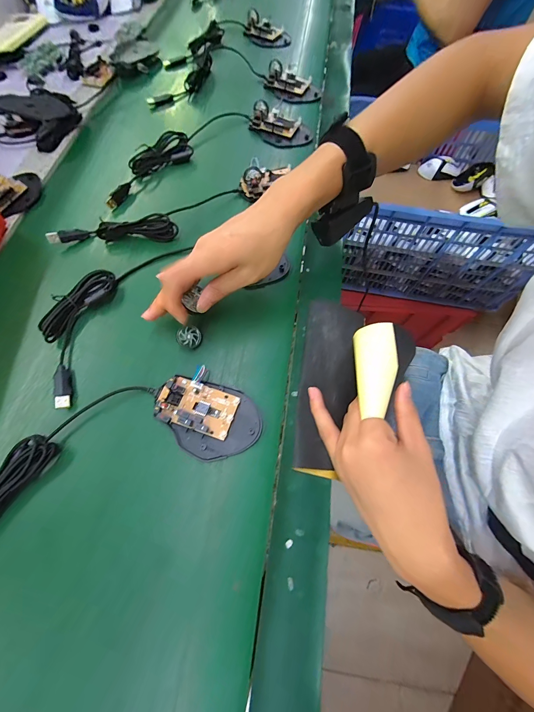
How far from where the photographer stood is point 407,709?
0.752 metres

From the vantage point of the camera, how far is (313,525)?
0.816 feet

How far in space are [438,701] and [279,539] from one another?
104.4 centimetres

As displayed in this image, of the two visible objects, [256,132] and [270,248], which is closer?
[270,248]

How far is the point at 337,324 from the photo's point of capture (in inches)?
12.77

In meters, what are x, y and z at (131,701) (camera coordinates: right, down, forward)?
(-0.149, 0.381, 0.306)

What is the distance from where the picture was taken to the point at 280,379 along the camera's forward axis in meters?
0.306

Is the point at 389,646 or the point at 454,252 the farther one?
the point at 389,646

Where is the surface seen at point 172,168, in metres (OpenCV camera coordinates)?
(-0.147, -0.292, 0.433)

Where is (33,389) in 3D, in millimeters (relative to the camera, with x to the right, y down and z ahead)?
(-247, 36, 294)

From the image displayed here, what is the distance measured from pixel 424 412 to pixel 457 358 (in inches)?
4.74

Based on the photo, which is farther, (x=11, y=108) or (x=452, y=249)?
(x=452, y=249)

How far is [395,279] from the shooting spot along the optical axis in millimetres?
814

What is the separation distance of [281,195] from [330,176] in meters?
0.047

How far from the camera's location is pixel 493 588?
0.229m

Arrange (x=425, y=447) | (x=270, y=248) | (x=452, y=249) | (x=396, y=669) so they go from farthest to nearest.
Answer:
(x=396, y=669) > (x=452, y=249) > (x=270, y=248) > (x=425, y=447)

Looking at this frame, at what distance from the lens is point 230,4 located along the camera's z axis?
71.7 cm

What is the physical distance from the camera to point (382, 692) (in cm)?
75.7

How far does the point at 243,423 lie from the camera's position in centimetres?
28.0

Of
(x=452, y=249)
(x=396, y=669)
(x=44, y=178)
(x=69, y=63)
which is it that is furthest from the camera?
(x=396, y=669)

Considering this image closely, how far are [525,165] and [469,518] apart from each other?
0.377 m

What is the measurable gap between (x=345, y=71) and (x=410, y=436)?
67.3 centimetres
